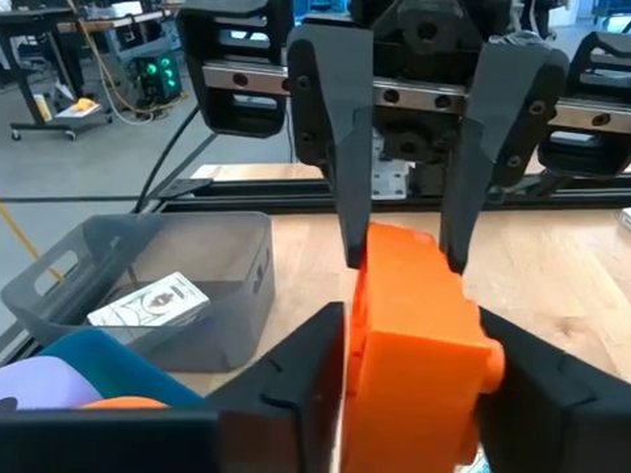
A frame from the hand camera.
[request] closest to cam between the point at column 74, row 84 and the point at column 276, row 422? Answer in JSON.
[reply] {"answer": "point at column 276, row 422"}
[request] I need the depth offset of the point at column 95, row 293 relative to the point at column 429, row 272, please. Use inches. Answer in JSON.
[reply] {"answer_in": 14.2}
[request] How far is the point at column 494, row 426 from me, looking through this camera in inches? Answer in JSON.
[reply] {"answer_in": 3.0}
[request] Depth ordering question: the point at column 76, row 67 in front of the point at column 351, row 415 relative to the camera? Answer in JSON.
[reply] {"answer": false}
